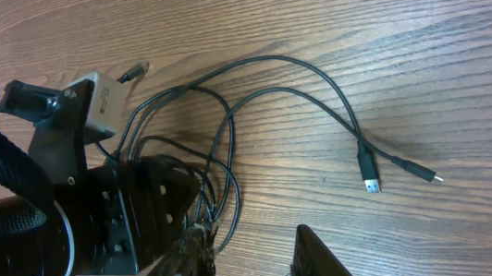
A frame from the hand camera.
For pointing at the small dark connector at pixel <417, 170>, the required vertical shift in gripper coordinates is down.
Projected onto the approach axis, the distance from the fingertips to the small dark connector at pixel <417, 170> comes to 6 inches.
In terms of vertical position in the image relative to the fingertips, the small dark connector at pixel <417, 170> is further up.
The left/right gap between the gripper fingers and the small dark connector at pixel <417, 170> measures 5 inches to the right.
